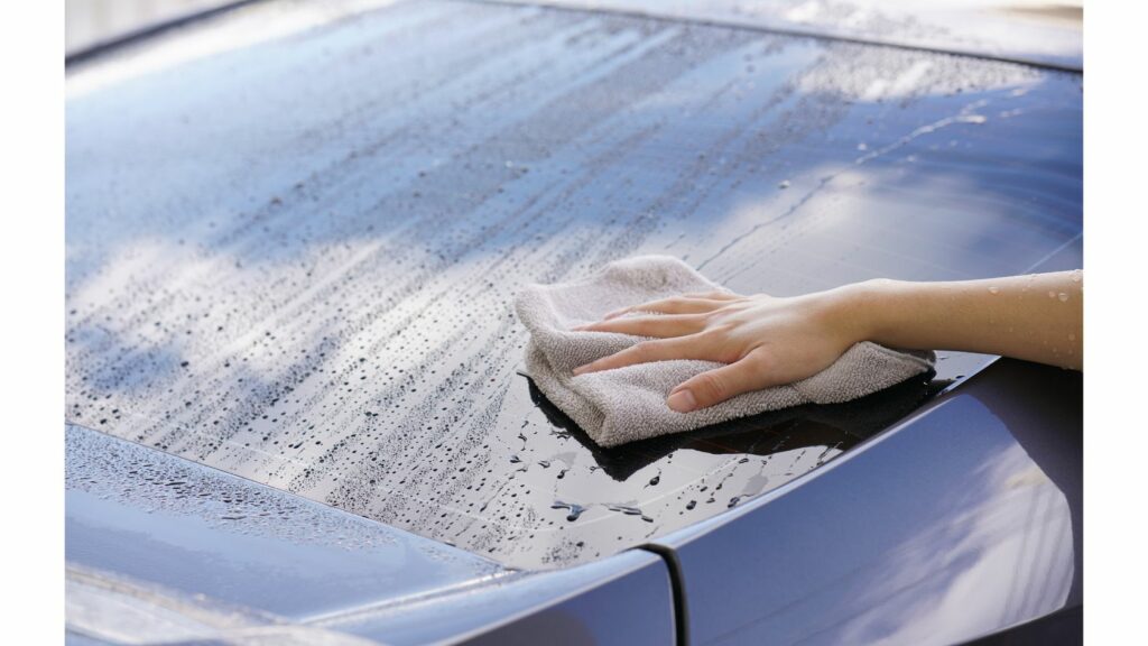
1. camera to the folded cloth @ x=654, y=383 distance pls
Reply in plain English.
The distance between the lens and the folded cloth @ x=654, y=383 is 107.7 cm.
